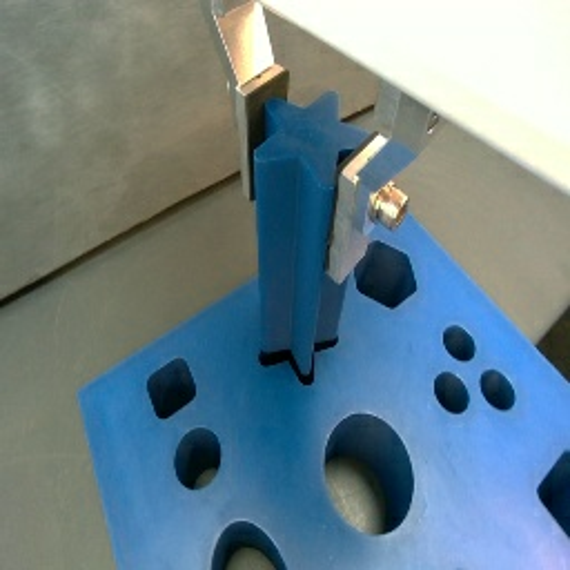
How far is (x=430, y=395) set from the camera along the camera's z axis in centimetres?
18.7

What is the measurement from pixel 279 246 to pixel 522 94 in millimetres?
89

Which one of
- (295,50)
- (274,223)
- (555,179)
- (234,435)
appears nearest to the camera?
(555,179)

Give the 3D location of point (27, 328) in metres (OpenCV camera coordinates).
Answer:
(-0.188, 0.023, 0.258)

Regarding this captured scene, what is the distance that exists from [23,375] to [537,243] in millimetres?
427

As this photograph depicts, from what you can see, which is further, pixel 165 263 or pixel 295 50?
pixel 295 50

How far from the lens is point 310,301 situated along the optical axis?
0.144 meters

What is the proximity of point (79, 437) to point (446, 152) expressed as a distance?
15.44 inches

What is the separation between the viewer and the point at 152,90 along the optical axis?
298mm

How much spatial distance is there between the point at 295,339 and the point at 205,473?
0.290ft

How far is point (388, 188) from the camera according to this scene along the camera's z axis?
0.341 ft

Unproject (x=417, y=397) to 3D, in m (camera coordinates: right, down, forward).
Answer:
(0.074, 0.044, 0.186)

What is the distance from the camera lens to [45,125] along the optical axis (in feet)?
0.873

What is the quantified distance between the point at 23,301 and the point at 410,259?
0.954 feet

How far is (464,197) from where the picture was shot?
0.342 m

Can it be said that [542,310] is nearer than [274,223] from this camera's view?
No

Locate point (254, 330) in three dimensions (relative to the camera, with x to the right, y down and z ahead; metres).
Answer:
(-0.014, 0.019, 0.204)

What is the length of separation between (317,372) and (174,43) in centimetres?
25.2

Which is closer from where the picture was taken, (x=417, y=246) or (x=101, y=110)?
(x=417, y=246)

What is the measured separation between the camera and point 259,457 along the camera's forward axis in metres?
0.169

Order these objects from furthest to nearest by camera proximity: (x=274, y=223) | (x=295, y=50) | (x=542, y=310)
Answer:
(x=295, y=50)
(x=542, y=310)
(x=274, y=223)

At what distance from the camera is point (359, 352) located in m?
0.198

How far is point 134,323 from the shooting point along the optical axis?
10.33 inches
